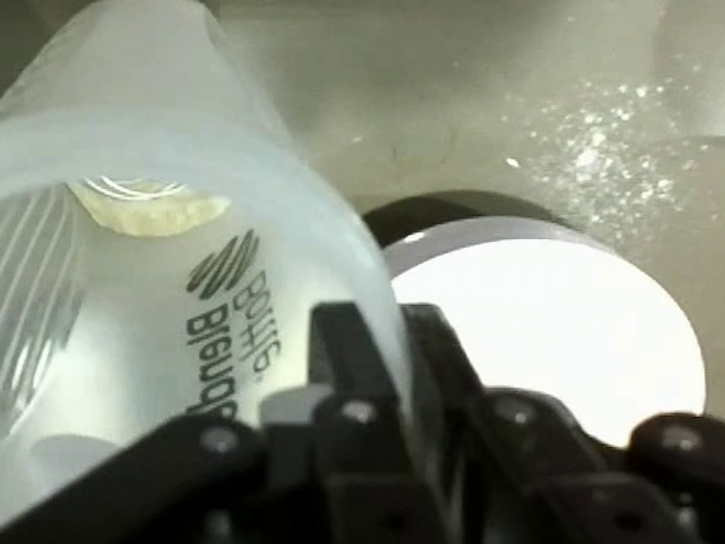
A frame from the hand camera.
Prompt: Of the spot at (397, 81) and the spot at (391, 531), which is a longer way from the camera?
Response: the spot at (397, 81)

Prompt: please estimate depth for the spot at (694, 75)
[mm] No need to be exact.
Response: roughly 430 millimeters

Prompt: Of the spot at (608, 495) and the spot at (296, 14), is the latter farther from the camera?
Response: yes

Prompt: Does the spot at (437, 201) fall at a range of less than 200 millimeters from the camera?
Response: no

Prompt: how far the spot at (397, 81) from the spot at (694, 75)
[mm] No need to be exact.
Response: roughly 121 millimeters

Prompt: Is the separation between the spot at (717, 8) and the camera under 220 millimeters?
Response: no

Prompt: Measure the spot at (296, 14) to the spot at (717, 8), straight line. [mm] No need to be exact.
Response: roughly 166 millimeters

